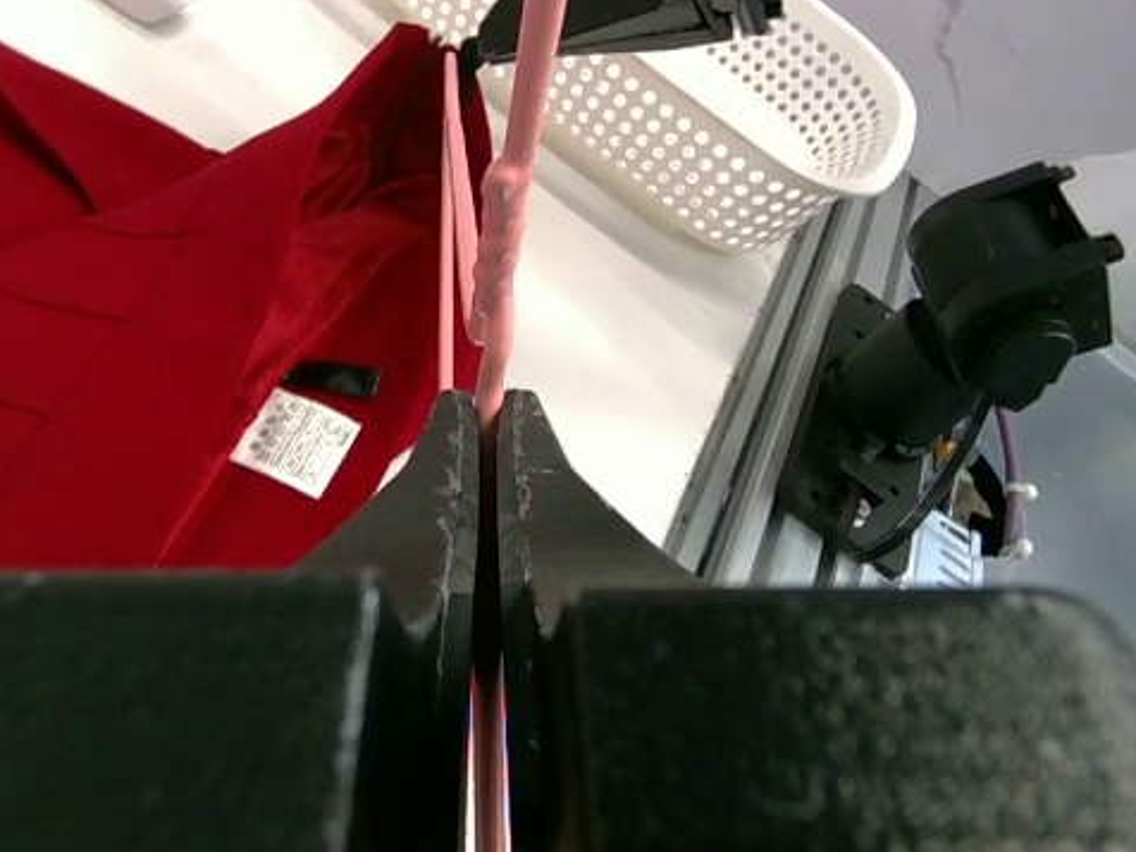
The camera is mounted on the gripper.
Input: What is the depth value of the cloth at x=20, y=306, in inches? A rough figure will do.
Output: about 12 in
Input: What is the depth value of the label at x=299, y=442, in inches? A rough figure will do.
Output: about 12 in
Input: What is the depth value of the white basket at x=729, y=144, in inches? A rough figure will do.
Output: about 19 in
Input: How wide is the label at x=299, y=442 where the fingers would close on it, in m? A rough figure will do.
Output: about 0.03 m
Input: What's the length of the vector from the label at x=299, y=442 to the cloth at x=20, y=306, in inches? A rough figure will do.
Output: about 4 in
